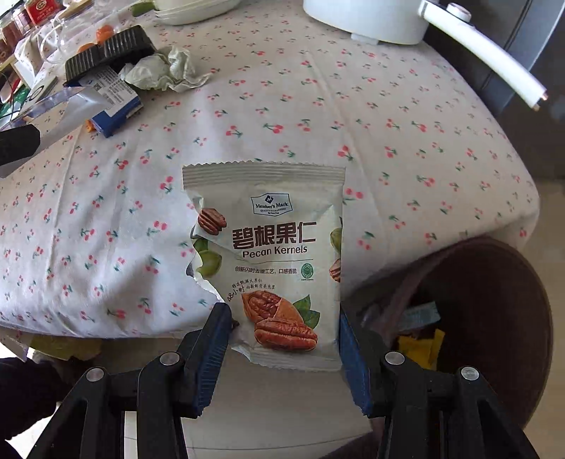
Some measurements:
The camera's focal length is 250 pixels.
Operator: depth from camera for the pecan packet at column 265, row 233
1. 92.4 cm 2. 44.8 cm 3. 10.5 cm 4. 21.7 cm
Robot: 3
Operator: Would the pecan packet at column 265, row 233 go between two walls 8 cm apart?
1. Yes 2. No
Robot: 1
